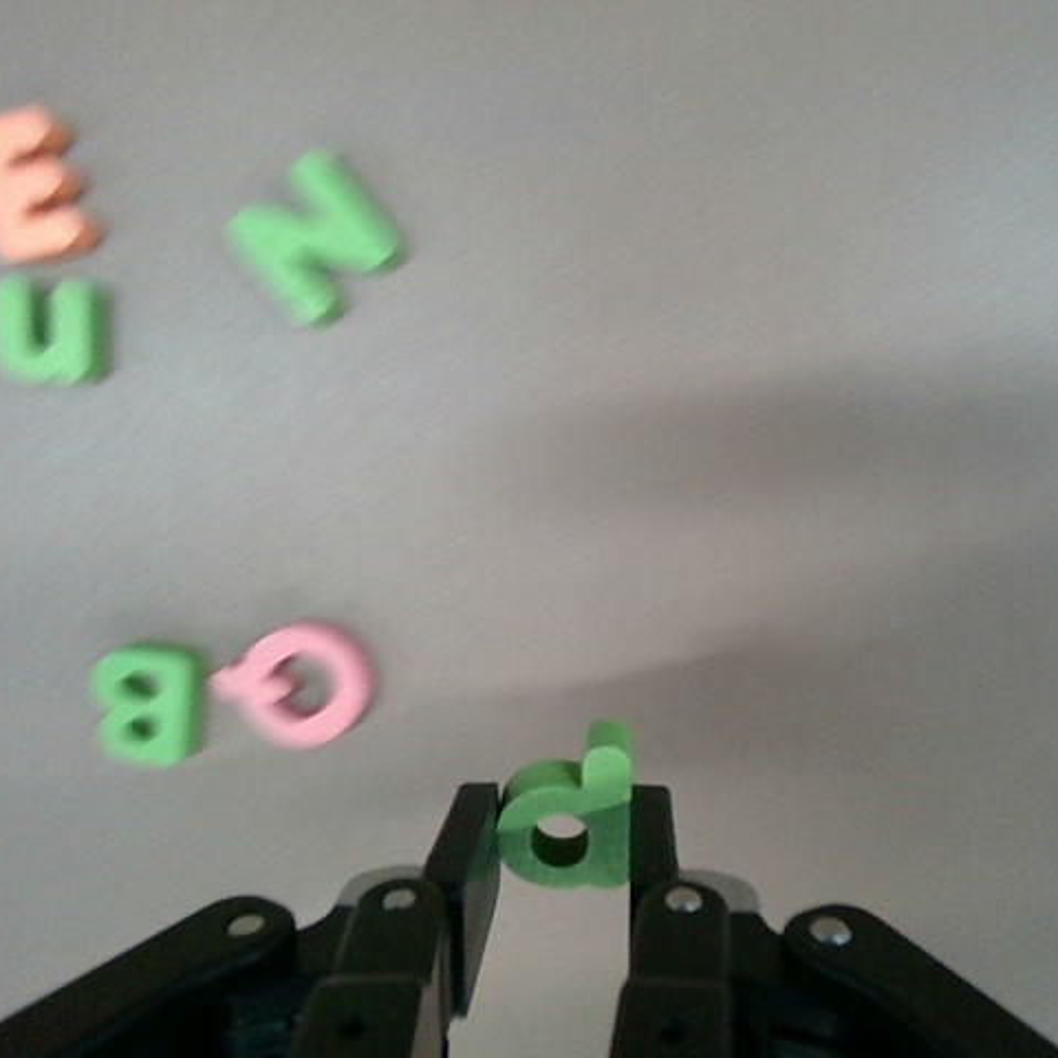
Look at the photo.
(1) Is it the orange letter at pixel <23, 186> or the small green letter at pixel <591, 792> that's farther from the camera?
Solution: orange letter
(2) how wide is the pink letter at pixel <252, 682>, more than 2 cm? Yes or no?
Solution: Yes
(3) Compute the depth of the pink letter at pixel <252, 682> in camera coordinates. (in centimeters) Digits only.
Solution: 22.1
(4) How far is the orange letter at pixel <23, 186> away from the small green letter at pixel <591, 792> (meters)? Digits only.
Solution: 0.194
